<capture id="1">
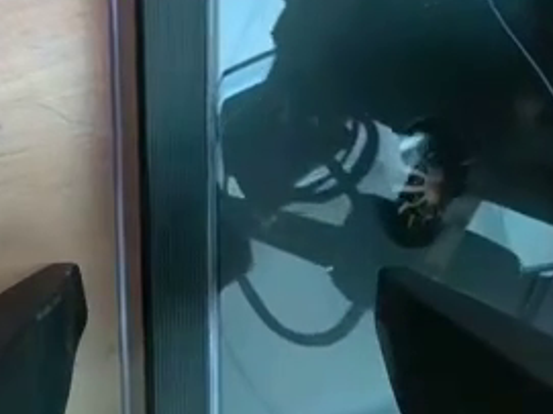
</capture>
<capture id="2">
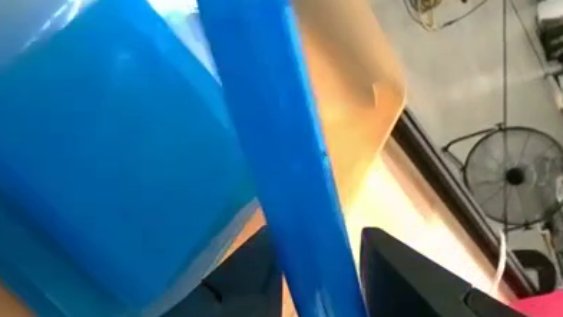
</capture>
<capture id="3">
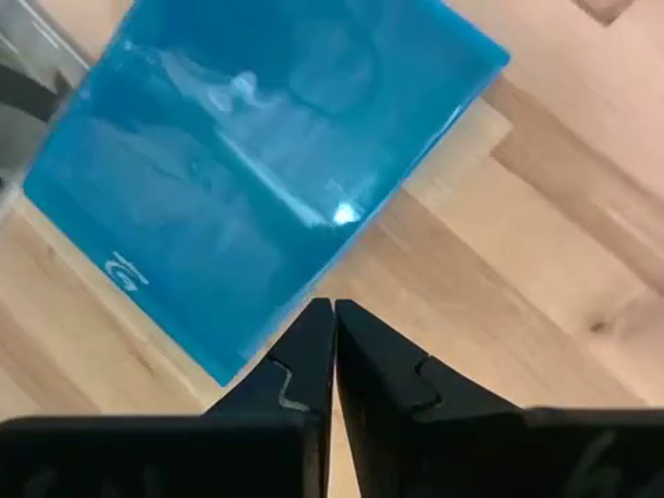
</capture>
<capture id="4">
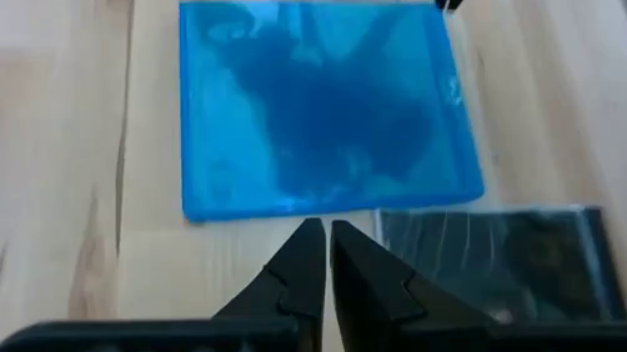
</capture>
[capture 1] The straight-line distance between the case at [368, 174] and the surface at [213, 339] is 1.8 in.
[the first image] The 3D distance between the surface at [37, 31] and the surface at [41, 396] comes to 2.1 in.
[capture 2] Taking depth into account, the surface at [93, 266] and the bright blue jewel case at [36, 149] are 1.7 in apart.
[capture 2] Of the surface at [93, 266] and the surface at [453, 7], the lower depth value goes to the surface at [93, 266].
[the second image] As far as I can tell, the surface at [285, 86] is 2.8 in from the camera.
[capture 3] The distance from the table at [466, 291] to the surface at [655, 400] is 3.1 in.
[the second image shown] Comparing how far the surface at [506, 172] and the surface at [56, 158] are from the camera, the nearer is the surface at [56, 158].
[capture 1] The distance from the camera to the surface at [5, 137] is 3.7 in.
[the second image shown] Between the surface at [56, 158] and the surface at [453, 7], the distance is 137.1 in.
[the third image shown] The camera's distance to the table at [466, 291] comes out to 7.2 in.
